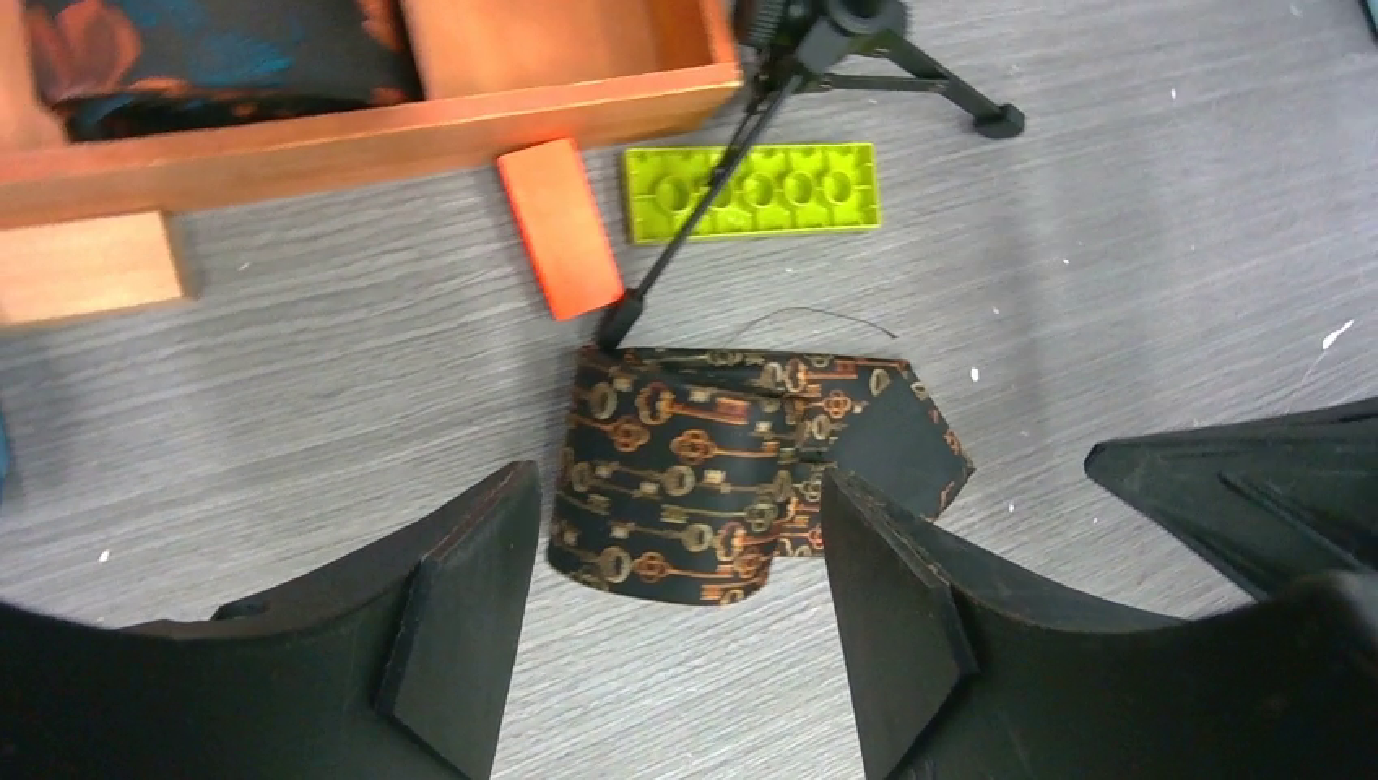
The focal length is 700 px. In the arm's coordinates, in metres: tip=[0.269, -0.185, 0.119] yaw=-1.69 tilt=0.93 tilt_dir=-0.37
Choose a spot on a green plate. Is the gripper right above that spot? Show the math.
Green plate: at (758, 192)
Going straight down, the gripper lands at: (614, 457)
Offset right in the picture ≈ 0.061 m
Offset up in the picture ≈ 0.093 m
Picture right, in the arm's axes = (cos(yaw), sin(yaw)) = (cos(-1.69), sin(-1.69)) = (-0.119, -0.993)
Picture up, in the arm's axes = (-sin(yaw), cos(yaw)) = (0.993, -0.119)
Move = offset right × picture right + offset up × picture up = 0.061 × (-0.119, -0.993) + 0.093 × (0.993, -0.119) = (0.085, -0.072) m
New position = tip + move = (0.269, -0.185) + (0.085, -0.072) = (0.354, -0.257) m
Length of the move = √(0.085² + (-0.072)²) = 0.111 m
Lined up (within 0.02 m)? 0.111 ≥ 0.02, so no
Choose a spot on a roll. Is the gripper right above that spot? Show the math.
Roll: at (683, 486)
Going straight down, the gripper lands at: (614, 457)
Offset right in the picture ≈ 0.019 m
Offset up in the picture ≈ -0.008 m
Picture right, in the arm's axes = (cos(yaw), sin(yaw)) = (cos(-1.69), sin(-1.69)) = (-0.119, -0.993)
Picture up, in the arm's axes = (-sin(yaw), cos(yaw)) = (0.993, -0.119)
Move = offset right × picture right + offset up × picture up = 0.019 × (-0.119, -0.993) + (-0.008) × (0.993, -0.119) = (-0.010, -0.018) m
New position = tip + move = (0.269, -0.185) + (-0.010, -0.018) = (0.259, -0.203) m
Length of the move = √((-0.010)² + (-0.018)²) = 0.021 m
Lined up (within 0.02 m)? 0.021 ≥ 0.02, so no
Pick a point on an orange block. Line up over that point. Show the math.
Orange block: at (559, 229)
Going straight down, the gripper lands at: (614, 457)
Offset right in the picture ≈ -0.012 m
Offset up in the picture ≈ 0.072 m
Picture right, in the arm's axes = (cos(yaw), sin(yaw)) = (cos(-1.69), sin(-1.69)) = (-0.119, -0.993)
Picture up, in the arm's axes = (-sin(yaw), cos(yaw)) = (0.993, -0.119)
Move = offset right × picture right + offset up × picture up = -0.012 × (-0.119, -0.993) + 0.072 × (0.993, -0.119) = (0.073, 0.003) m
New position = tip + move = (0.269, -0.185) + (0.073, 0.003) = (0.342, -0.182) m
Length of the move = √(0.073² + 0.003²) = 0.073 m
Already lined up (within 0.02 m)? 0.073 ≥ 0.02, so no
